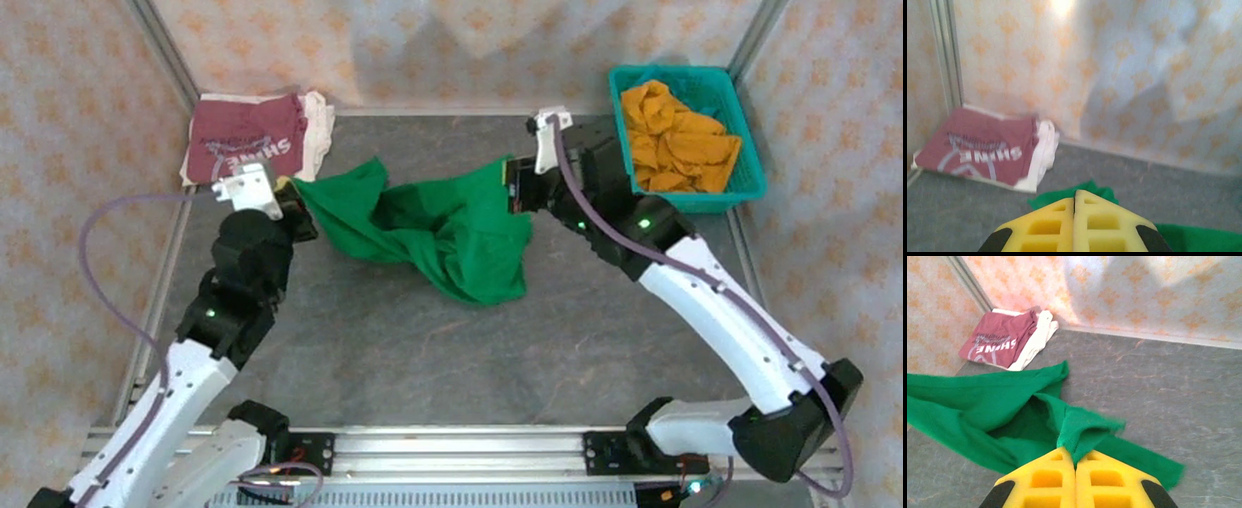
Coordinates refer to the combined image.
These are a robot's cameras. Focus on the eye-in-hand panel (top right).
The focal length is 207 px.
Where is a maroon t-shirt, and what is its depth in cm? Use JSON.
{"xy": [985, 144], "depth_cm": 51.5}
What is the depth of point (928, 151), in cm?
44.4
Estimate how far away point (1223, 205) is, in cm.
52.8
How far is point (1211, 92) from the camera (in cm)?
53.1
